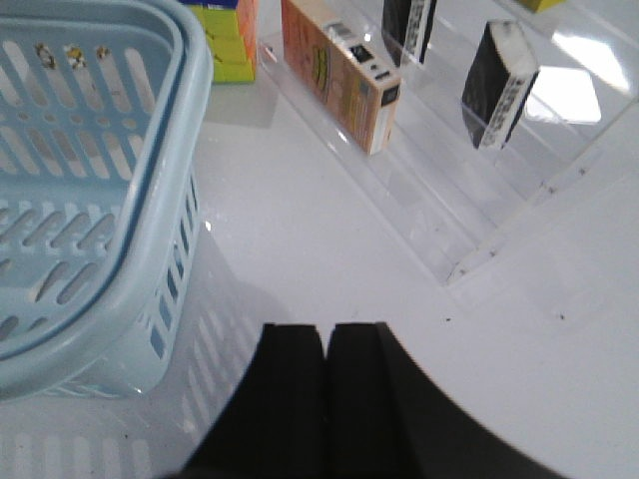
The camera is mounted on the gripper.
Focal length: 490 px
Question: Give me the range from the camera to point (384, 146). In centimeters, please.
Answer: Looks like 45.9cm.

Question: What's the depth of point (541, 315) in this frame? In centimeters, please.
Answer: Looks like 38.2cm.

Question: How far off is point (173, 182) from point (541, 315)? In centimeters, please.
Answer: 30.2cm

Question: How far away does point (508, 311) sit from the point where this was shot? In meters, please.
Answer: Its depth is about 0.383m.

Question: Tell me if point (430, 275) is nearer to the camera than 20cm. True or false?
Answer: false

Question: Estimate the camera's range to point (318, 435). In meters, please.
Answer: Its depth is about 0.078m.

